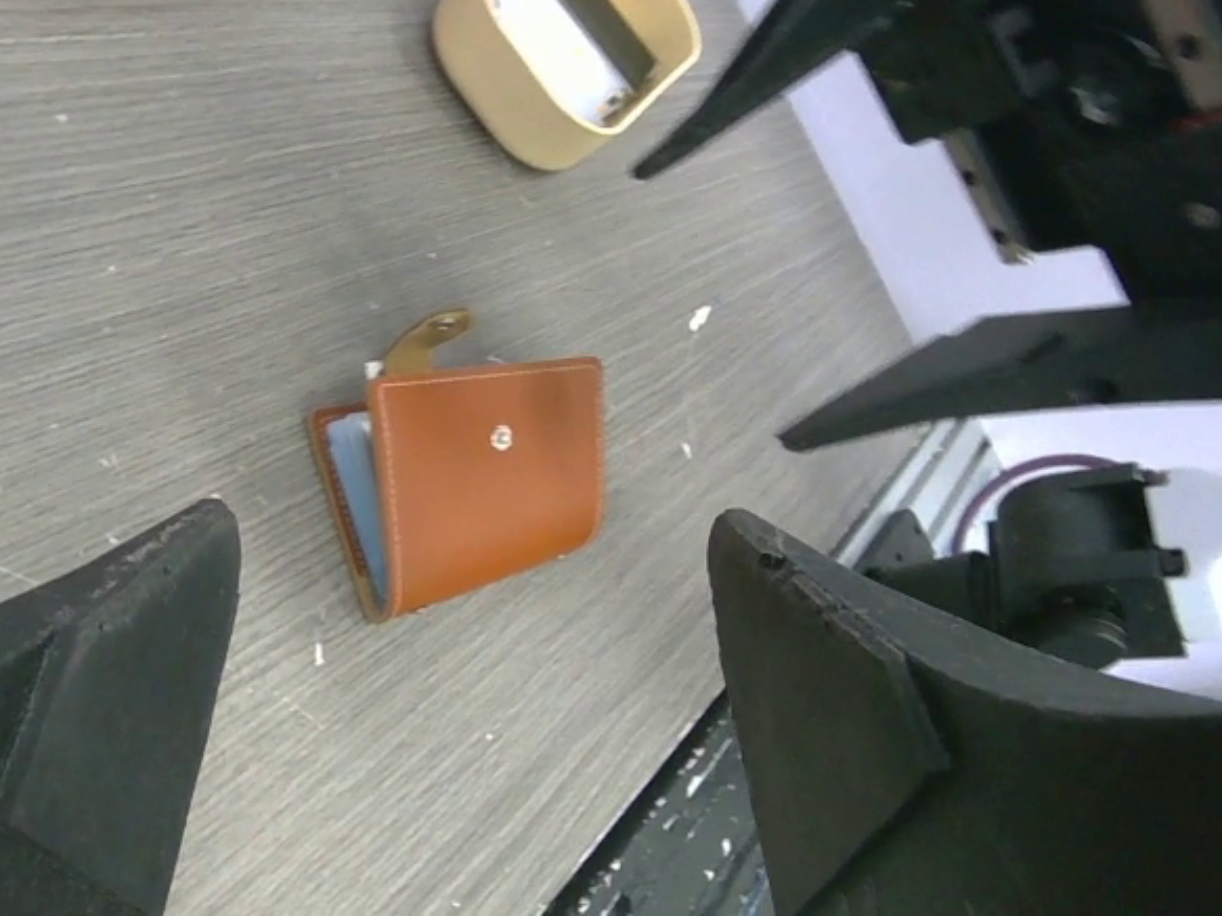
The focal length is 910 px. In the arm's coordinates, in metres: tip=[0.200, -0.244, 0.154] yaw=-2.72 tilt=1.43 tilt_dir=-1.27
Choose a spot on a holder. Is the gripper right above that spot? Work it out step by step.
Holder: at (491, 476)
Going straight down, the gripper lands at: (143, 682)
Gap right in the image ≈ 0.093 m
Gap up in the image ≈ 0.076 m
Image right, in the arm's axes = (cos(yaw), sin(yaw)) = (cos(-2.72), sin(-2.72)) = (-0.912, -0.409)
Image up, in the arm's axes = (-sin(yaw), cos(yaw)) = (0.409, -0.912)
Move = gap right × image right + gap up × image up = 0.093 × (-0.912, -0.409) + 0.076 × (0.409, -0.912) = (-0.054, -0.107) m
New position = tip + move = (0.200, -0.244) + (-0.054, -0.107) = (0.146, -0.351) m
Distance to move = √((-0.054)² + (-0.107)²) = 0.120 m
Lined up (within 0.02 m)? 0.120 ≥ 0.02, so no
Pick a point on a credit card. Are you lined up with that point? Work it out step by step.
Credit card: at (363, 481)
Going straight down, the gripper lands at: (143, 682)
Gap right in the image ≈ 0.055 m
Gap up in the image ≈ 0.071 m
Image right, in the arm's axes = (cos(yaw), sin(yaw)) = (cos(-2.72), sin(-2.72)) = (-0.912, -0.409)
Image up, in the arm's axes = (-sin(yaw), cos(yaw)) = (0.409, -0.912)
Move = gap right × image right + gap up × image up = 0.055 × (-0.912, -0.409) + 0.071 × (0.409, -0.912) = (-0.021, -0.087) m
New position = tip + move = (0.200, -0.244) + (-0.021, -0.087) = (0.179, -0.331) m
Distance to move = √((-0.021)² + (-0.087)²) = 0.089 m
Lined up (within 0.02 m)? 0.089 ≥ 0.02, so no
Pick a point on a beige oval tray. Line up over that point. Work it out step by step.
Beige oval tray: at (566, 40)
Going straight down, the gripper lands at: (143, 682)
Gap right in the image ≈ 0.150 m
Gap up in the image ≈ 0.352 m
Image right, in the arm's axes = (cos(yaw), sin(yaw)) = (cos(-2.72), sin(-2.72)) = (-0.912, -0.409)
Image up, in the arm's axes = (-sin(yaw), cos(yaw)) = (0.409, -0.912)
Move = gap right × image right + gap up × image up = 0.150 × (-0.912, -0.409) + 0.352 × (0.409, -0.912) = (0.007, -0.382) m
New position = tip + move = (0.200, -0.244) + (0.007, -0.382) = (0.207, -0.626) m
Distance to move = √(0.007² + (-0.382)²) = 0.382 m
Lined up already (within 0.02 m)? 0.382 ≥ 0.02, so no
